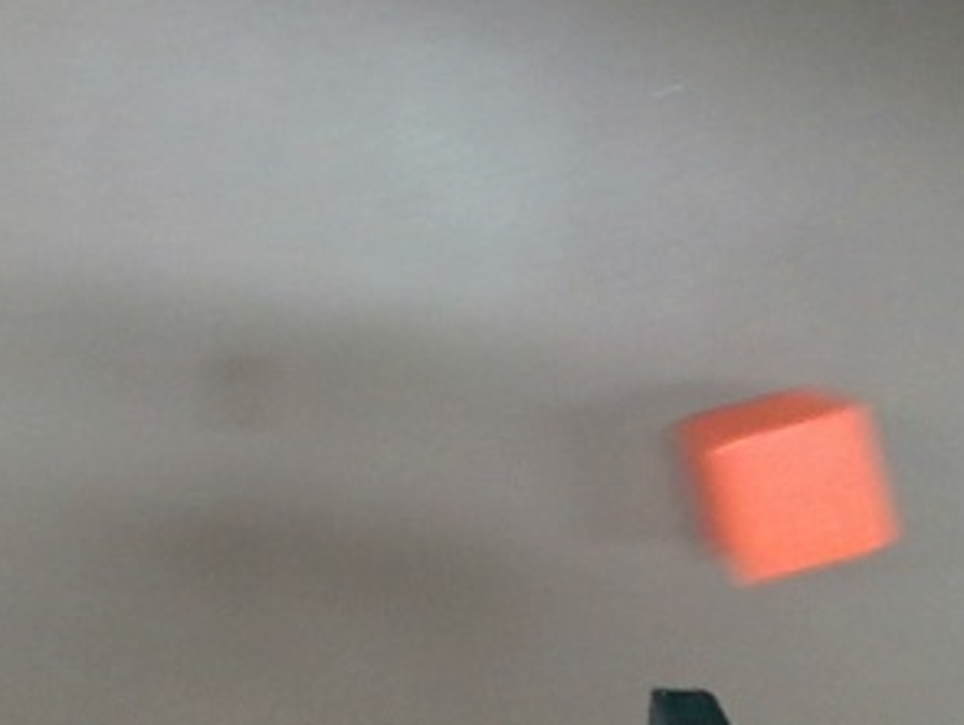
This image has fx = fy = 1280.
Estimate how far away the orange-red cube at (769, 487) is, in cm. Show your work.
Physical size ≈ 6.2 cm
Endpoints: (700, 506), (881, 458)
Size in pixels = sqrt((881 - 700)^2 + (506 - 458)^2) = 187 px
Depth = focal length * physical size / size in pixels = 1280 * 6.2 / 187 = 42.4 cm
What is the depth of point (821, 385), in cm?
47.1
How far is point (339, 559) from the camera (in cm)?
47.5
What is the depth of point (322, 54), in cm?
46.7
